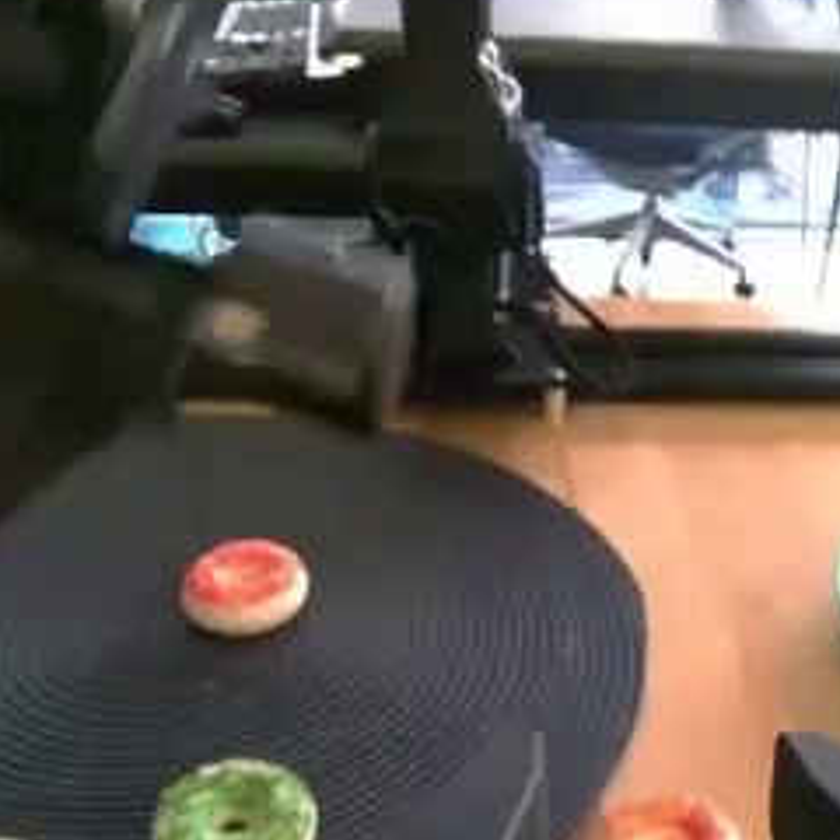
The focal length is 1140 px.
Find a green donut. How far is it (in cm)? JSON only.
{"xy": [236, 820], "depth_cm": 34.8}
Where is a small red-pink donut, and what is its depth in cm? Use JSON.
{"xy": [250, 575], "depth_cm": 45.8}
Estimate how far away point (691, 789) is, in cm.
39.6
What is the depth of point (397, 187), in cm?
58.2
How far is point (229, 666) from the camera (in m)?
0.435
